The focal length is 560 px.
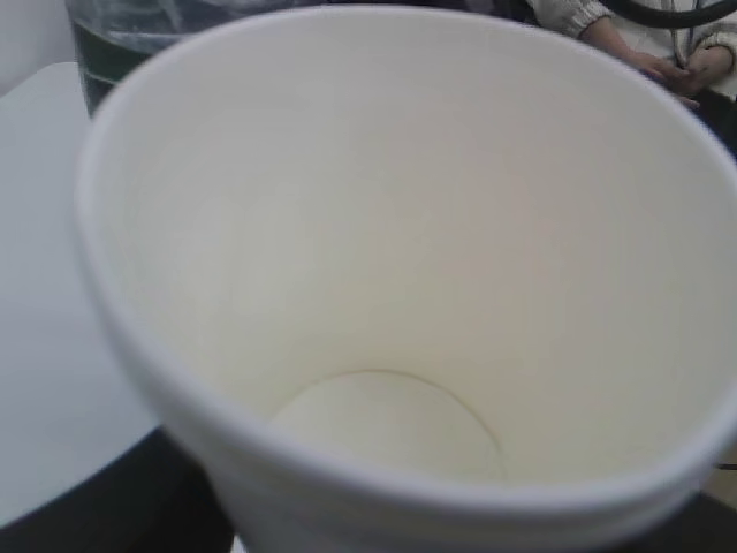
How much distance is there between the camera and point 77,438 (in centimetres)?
28.9

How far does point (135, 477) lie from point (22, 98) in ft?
2.07

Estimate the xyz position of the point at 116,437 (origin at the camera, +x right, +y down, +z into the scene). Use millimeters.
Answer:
(-128, 92, 291)

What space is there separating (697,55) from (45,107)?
3.330ft

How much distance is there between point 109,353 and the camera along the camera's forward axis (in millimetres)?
333

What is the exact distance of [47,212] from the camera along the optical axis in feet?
1.43

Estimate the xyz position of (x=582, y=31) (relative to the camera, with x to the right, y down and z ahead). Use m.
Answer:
(0.371, -0.393, 0.994)

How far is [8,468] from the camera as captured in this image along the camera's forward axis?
0.900ft

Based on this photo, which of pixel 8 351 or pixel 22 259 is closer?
pixel 8 351

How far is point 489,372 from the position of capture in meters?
0.13

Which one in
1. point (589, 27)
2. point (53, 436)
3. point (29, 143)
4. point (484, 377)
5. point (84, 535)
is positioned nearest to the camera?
point (84, 535)

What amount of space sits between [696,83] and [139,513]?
1.15m

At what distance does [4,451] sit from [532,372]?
277mm

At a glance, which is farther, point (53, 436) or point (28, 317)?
point (28, 317)

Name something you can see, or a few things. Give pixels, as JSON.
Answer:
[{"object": "paper cup", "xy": [403, 287]}]

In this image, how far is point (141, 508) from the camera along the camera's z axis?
0.230 ft

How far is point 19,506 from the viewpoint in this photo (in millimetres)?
261

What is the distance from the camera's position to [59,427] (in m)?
0.29
